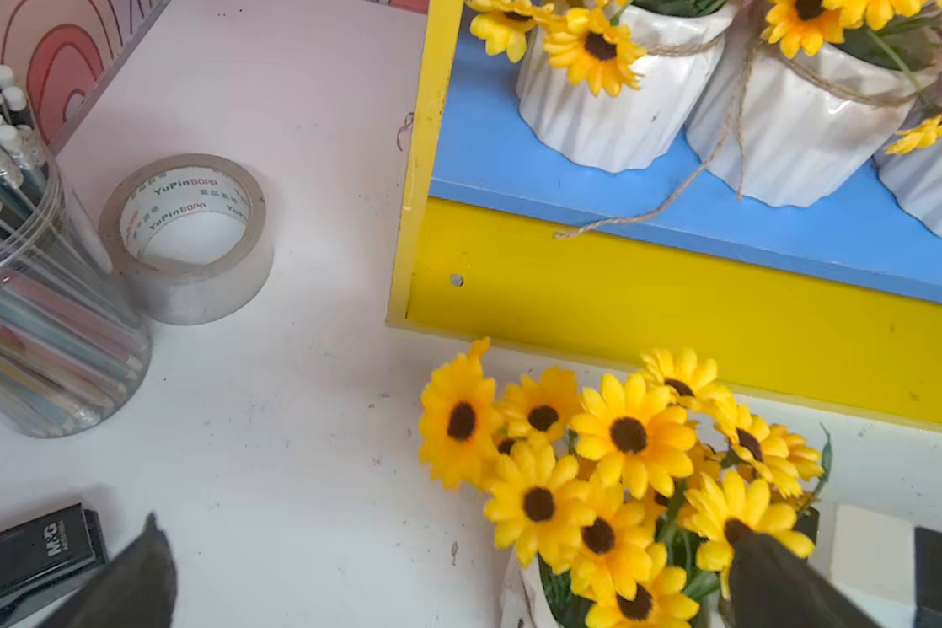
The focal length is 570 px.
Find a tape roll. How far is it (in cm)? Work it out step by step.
Location: (183, 292)
Opposite edges: (154, 163), (230, 313)
Apparent size = √((230 - 154)² + (313 - 163)²) = 168 px
Physical size ≈ 10.7 cm
Distance = focal length · physical size / apparent size = 570 · 10.7 / 168 = 36.3 cm
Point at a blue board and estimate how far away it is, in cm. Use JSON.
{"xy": [851, 239], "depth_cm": 29.3}
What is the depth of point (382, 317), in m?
0.39
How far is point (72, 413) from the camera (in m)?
0.30
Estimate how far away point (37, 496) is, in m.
0.30
